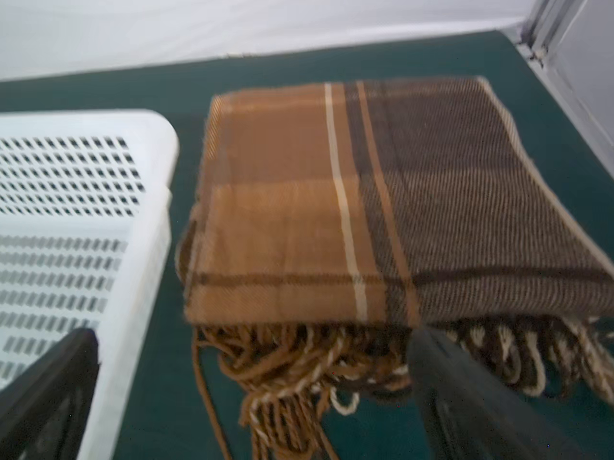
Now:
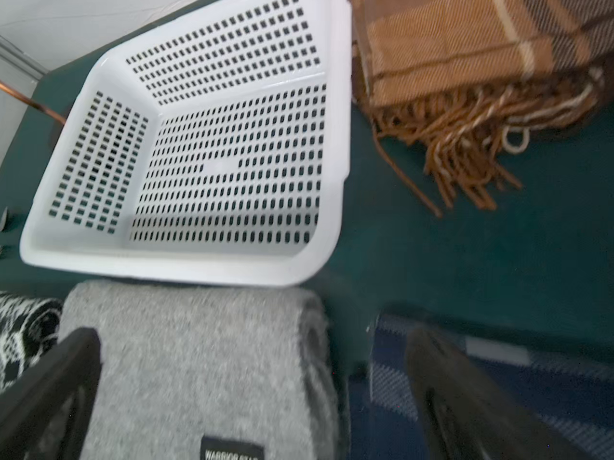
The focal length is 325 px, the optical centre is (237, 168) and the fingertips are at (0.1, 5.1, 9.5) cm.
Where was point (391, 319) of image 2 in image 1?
out of view
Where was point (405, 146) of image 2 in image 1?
[225, 376]
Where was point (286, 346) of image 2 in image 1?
out of view
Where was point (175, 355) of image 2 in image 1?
out of view
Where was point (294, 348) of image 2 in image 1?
out of view
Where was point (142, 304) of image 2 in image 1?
out of view
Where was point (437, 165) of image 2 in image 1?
[254, 423]
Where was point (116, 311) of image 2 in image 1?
out of view
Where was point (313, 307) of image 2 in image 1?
out of view
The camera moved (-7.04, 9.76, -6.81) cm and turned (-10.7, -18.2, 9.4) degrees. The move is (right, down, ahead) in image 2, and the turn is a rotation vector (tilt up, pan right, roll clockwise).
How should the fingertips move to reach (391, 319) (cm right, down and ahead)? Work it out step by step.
Match in image 1: out of view, so can't triangulate
Depth by eye ≈ 23.8 cm
Right of the camera ≈ 11.3 cm
Down from the camera ≈ 10.3 cm
Offset = (right, down, depth) - fingertips = (11.3, 10.3, 23.8) - (0.1, 5.1, 9.5) = (11.2, 5.2, 14.3) cm
Between the fingers? no
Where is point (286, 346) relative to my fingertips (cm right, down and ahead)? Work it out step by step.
Match in image 1: out of view, so can't triangulate
Depth by eye ≈ 22.3 cm
Right of the camera ≈ 3.4 cm
Down from the camera ≈ 11.4 cm
Offset = (right, down, depth) - fingertips = (3.4, 11.4, 22.3) - (0.1, 5.1, 9.5) = (3.3, 6.3, 12.8) cm
Between the fingers? no
